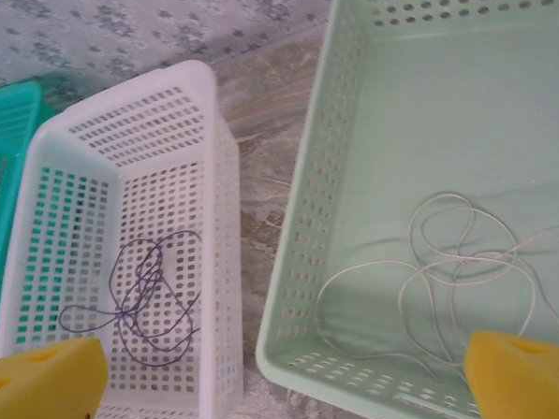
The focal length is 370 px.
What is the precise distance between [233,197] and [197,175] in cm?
8.4

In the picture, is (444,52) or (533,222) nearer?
(533,222)

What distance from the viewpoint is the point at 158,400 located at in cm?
37.3

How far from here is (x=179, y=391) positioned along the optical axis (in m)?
0.370

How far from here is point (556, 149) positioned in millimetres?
277

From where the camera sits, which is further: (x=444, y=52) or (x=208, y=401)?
(x=444, y=52)

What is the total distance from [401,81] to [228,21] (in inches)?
8.49

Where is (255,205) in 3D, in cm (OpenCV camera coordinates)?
(-2.6, -0.4, 39.1)

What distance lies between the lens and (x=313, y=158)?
0.294 metres

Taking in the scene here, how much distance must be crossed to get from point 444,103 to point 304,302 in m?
0.214

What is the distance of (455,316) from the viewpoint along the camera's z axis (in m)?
0.280

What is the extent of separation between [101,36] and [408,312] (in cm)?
46.0

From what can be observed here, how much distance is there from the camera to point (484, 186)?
29.3 centimetres

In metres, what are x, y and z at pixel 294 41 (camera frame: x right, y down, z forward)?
(0.017, -0.194, 0.423)

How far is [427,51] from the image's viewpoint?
341 millimetres

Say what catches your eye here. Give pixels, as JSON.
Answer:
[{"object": "white cable", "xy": [458, 269]}, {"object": "purple cable", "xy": [135, 297]}]

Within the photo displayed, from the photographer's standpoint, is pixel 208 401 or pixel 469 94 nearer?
pixel 208 401

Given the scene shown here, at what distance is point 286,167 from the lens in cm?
38.5
